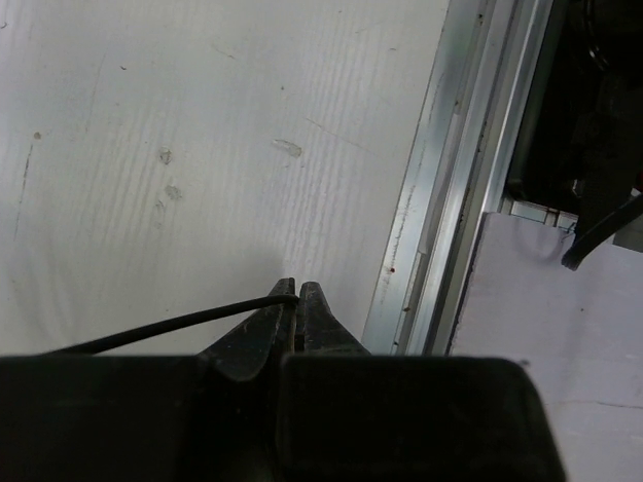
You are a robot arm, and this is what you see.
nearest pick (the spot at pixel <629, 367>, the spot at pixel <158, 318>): The spot at pixel <158, 318>
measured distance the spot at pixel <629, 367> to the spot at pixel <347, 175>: 21 cm
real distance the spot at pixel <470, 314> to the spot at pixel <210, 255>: 13 cm
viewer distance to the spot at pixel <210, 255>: 18 cm
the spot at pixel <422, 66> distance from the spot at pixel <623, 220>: 11 cm
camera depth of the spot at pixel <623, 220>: 18 cm
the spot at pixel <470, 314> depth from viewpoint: 21 cm
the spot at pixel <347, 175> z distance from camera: 19 cm
